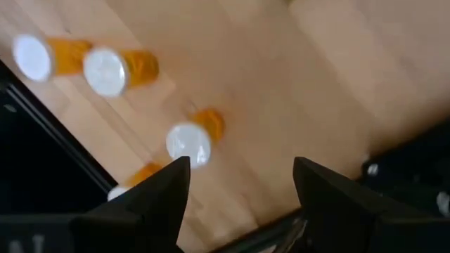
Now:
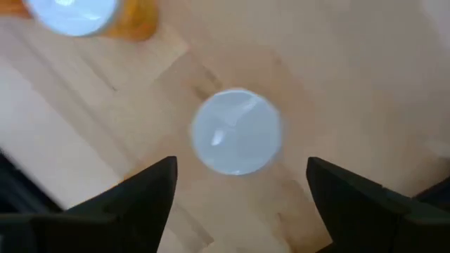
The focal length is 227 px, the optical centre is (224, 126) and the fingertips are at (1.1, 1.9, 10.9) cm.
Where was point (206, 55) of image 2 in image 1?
[187, 89]
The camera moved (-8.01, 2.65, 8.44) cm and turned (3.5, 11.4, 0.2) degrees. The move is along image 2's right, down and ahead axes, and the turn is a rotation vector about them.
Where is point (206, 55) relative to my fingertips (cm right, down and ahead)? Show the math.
Match in image 1: (187, 89)
Lens distortion: small
Corrected for the turn = (187, 89) rotated by (-3.5, -11.4, -0.2) degrees = (139, 102)
Shift in x = 139 − 206 = -67 px
Pixels from centre = 139 − 224 = -85 px
Depth = (focal length × move right − pixels from centre × move ahead) ÷ shift = (227 × (-8.01) − (-85) × 8.44) ÷ (-67) = (-1818.27 − (-717.4)) ÷ (-67) = -1100.87 ÷ (-67) = 16.4 cm
Right of the camera = (x − centre x) × depth ÷ focal length = (206 − 224) × 16.4 ÷ 227 = -1.3 cm
Down from the camera = (y − centre y) × depth ÷ focal length = (55 − 126) × 16.4 ÷ 227 = -5.1 cm
From the fingertips = (right, down, depth) − fingertips = (-1.3, -5.1, 16.4) − (1.1, 1.9, 10.9) = (-2.4, -7.0, 5.5) cm
Between the fingers? no
